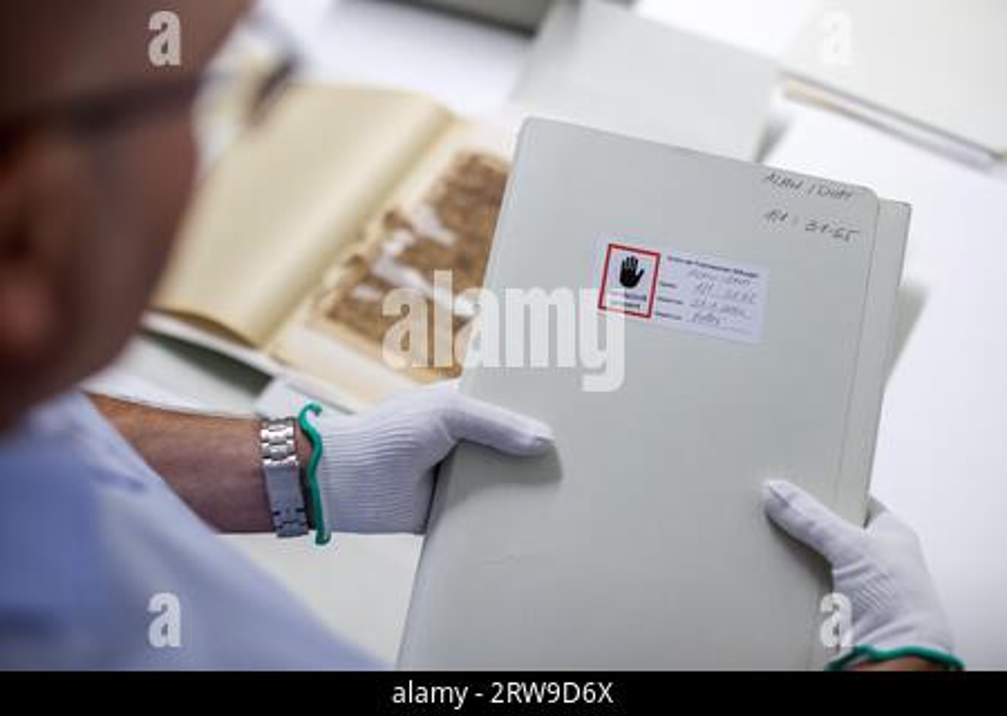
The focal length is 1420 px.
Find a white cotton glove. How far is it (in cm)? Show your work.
Pixel: (408, 455)
Endpoints: (318, 491), (538, 421)
Apparent span = √((538 − 318)² + (491 − 421)²) = 231 px
Actual span ≈ 13.5 cm
Depth = focal length × actual span ÷ apparent span = 1420 × 13.5 ÷ 231 = 83.0 cm
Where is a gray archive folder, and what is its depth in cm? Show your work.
Pixel: (672, 419)
Endpoints: (556, 665), (770, 168)
Apparent span = √((770 − 556)² + (665 − 168)²) = 541 px
Actual span ≈ 28.8 cm
Depth = focal length × actual span ÷ apparent span = 1420 × 28.8 ÷ 541 = 75.6 cm
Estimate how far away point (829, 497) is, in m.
0.759
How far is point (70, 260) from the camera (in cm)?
56.7
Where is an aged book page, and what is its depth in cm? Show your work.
Pixel: (292, 202)
Endpoints: (182, 314), (401, 92)
Apparent span = √((401 − 182)² + (314 − 92)²) = 312 px
Actual span ≈ 23.2 cm
Depth = focal length × actual span ÷ apparent span = 1420 × 23.2 ÷ 312 = 105.6 cm
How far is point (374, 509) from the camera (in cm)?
84.6
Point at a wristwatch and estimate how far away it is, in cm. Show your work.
Pixel: (283, 477)
Endpoints: (274, 419), (292, 535)
Apparent span = √((292 − 274)² + (535 − 419)²) = 117 px
Actual span ≈ 7.1 cm
Depth = focal length × actual span ÷ apparent span = 1420 × 7.1 ÷ 117 = 86.2 cm
